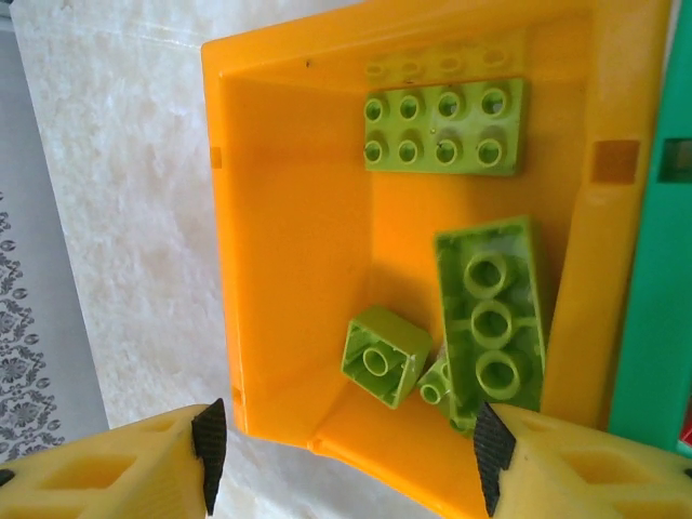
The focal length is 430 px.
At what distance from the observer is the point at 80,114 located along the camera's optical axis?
0.39m

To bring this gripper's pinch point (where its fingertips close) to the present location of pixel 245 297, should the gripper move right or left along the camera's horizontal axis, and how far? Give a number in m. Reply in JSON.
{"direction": "left", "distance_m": 0.036}

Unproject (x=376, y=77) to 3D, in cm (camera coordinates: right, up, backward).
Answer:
(1.0, 5.9, -13.5)

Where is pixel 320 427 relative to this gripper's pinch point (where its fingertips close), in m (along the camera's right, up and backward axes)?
(-0.012, -0.040, -0.102)

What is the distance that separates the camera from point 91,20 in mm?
337

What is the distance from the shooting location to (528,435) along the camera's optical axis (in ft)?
0.24

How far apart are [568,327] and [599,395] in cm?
1.4

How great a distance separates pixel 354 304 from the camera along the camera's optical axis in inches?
7.86

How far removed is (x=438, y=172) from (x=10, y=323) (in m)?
0.57

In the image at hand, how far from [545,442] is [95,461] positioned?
0.246 feet

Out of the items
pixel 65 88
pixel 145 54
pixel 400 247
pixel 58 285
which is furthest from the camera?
pixel 58 285

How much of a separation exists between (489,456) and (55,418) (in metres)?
0.63

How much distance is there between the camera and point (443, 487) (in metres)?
0.16

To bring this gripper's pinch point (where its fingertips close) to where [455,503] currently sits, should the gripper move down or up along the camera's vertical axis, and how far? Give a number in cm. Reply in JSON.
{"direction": "down", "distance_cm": 5.2}

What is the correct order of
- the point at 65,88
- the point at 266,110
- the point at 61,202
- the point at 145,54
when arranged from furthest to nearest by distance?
the point at 61,202, the point at 65,88, the point at 145,54, the point at 266,110

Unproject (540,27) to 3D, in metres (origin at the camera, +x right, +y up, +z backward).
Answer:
(0.036, 0.044, -0.078)

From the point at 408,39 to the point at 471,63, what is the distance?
0.103 feet

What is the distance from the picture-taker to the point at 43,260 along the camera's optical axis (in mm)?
530

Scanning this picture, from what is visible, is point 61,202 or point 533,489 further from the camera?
point 61,202

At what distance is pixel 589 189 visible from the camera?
0.241 ft

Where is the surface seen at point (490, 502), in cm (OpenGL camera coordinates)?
(2.9, -4.8, -8.5)

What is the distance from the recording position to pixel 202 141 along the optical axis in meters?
0.28

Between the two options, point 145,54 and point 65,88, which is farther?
point 65,88

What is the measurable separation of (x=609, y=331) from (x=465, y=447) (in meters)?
0.12

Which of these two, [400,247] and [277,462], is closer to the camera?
[400,247]

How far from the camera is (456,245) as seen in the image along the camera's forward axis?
0.15 meters

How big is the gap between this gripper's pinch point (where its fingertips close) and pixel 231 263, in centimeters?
7.6
